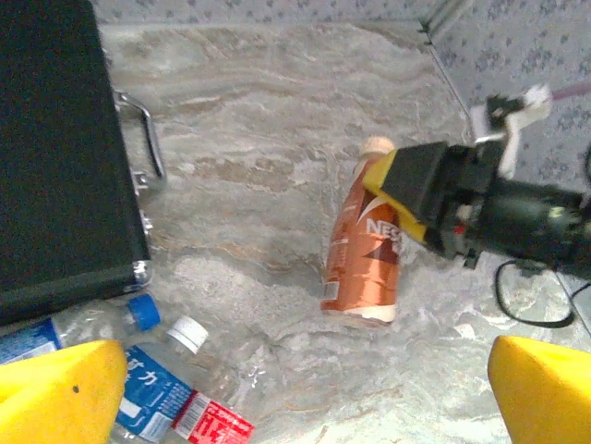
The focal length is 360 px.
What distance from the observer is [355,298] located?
0.857ft

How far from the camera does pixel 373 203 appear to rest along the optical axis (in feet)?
0.948

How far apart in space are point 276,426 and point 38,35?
1.383 ft

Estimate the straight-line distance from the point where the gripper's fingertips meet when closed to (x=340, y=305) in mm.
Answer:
175

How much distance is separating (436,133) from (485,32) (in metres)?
0.245

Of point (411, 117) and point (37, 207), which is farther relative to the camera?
point (411, 117)

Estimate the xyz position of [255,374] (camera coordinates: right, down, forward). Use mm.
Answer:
(-44, 148, 352)

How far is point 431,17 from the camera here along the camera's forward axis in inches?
27.62

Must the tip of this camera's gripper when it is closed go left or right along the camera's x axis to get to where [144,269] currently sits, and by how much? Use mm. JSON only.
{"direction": "left", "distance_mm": 127}

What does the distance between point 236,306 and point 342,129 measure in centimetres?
28.4

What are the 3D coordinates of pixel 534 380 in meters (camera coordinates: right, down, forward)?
(0.049, 0.033, 0.075)

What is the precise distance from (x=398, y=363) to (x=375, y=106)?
36.3 cm

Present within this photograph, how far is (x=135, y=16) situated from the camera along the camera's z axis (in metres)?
0.447

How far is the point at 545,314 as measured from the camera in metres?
0.538

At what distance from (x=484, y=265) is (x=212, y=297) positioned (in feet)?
1.279

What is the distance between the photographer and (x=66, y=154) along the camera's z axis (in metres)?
0.296

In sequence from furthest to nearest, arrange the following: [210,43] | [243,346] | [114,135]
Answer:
[210,43], [243,346], [114,135]

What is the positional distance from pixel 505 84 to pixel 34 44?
2.299 ft

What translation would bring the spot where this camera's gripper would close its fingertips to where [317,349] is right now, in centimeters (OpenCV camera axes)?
(1.7, 10.0, 29.5)

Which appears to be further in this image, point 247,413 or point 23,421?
point 247,413

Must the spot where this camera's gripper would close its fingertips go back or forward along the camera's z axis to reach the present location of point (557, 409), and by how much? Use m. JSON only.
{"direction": "back", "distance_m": 0.024}

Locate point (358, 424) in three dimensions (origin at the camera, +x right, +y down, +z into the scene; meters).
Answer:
(0.062, 0.211, 0.377)

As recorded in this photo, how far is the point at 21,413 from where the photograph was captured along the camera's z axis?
0.062 m

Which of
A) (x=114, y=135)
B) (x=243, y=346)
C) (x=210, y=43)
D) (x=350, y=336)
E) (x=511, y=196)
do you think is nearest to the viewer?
(x=511, y=196)

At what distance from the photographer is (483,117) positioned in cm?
28.5

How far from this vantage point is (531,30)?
593 mm

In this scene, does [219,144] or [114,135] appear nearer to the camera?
[114,135]
